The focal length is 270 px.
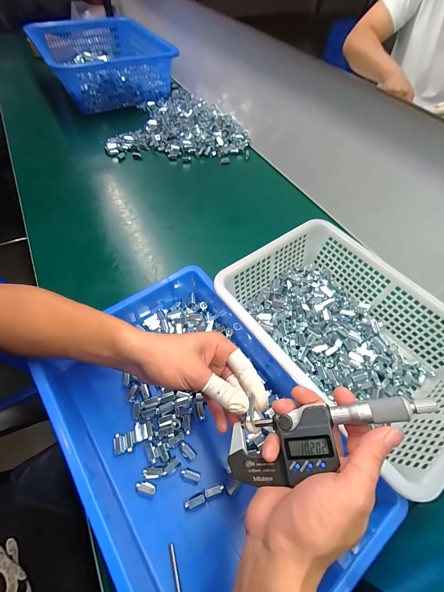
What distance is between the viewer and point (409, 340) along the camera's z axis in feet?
1.300

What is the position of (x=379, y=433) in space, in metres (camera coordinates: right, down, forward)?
(0.112, 0.097, 0.189)

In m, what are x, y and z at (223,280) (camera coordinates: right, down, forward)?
(0.002, -0.021, 0.369)

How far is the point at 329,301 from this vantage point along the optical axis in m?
0.404

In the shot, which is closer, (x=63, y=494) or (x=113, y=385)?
(x=113, y=385)

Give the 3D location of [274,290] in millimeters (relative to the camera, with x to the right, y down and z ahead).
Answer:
(82, -9, 420)

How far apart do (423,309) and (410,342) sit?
5.8cm

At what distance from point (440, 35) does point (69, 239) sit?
1241 mm

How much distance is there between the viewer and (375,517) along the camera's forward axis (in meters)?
0.251

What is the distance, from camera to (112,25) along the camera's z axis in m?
0.902

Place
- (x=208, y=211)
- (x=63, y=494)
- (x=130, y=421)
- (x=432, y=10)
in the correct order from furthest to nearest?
(x=432, y=10) → (x=208, y=211) → (x=63, y=494) → (x=130, y=421)

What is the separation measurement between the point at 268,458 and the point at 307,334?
0.198 m

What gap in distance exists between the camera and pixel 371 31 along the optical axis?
0.774 metres

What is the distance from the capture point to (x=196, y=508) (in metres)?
0.288

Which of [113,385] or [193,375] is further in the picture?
[113,385]

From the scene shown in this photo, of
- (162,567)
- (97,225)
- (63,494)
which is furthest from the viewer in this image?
(97,225)

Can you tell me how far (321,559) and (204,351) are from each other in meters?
0.163

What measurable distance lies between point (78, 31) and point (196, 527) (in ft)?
4.526

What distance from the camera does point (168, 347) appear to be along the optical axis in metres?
0.248

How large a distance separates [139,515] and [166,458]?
0.056m

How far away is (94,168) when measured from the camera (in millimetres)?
669

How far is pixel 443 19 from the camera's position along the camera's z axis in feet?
2.678

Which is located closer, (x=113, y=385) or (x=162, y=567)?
(x=162, y=567)
